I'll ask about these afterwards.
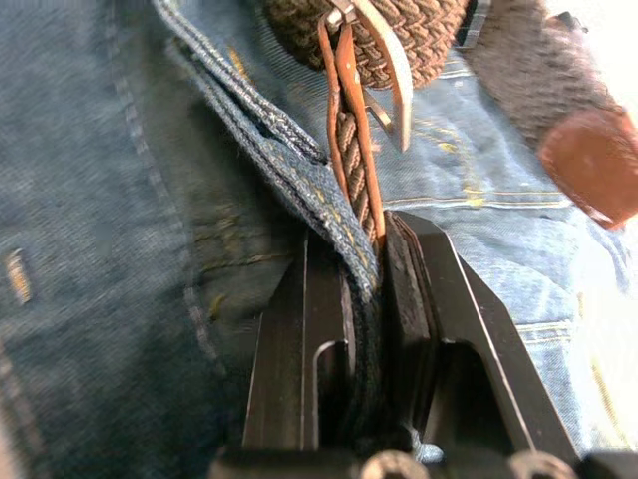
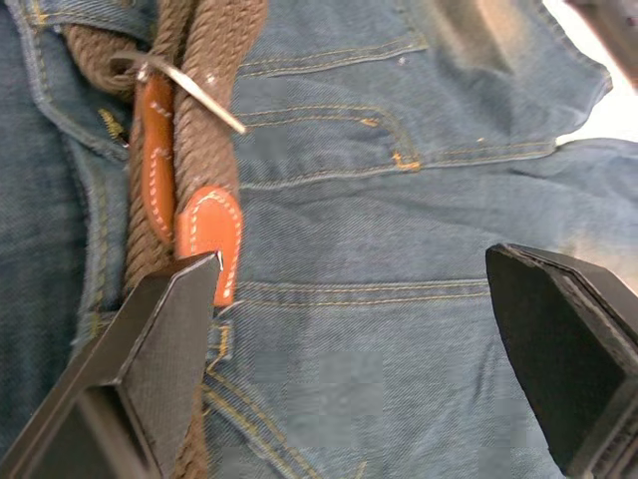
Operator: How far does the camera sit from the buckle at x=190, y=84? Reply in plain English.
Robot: Roughly 130 mm from the viewpoint.
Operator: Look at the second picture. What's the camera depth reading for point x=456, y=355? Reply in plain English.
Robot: Estimated at 186 mm.
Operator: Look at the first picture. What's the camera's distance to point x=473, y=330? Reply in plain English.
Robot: About 59 mm.
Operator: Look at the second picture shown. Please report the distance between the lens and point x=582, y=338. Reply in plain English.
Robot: 63 mm or so.
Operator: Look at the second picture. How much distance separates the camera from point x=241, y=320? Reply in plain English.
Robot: It's about 151 mm away.
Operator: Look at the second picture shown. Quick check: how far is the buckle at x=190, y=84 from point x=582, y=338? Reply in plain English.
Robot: The distance is about 128 mm.
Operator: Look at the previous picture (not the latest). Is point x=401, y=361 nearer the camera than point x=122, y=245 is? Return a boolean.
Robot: True
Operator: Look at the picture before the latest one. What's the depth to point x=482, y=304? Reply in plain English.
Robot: Looks like 63 mm.
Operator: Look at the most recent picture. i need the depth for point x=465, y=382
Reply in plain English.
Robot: Around 183 mm.
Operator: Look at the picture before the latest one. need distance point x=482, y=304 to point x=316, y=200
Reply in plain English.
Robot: They're about 33 mm apart.
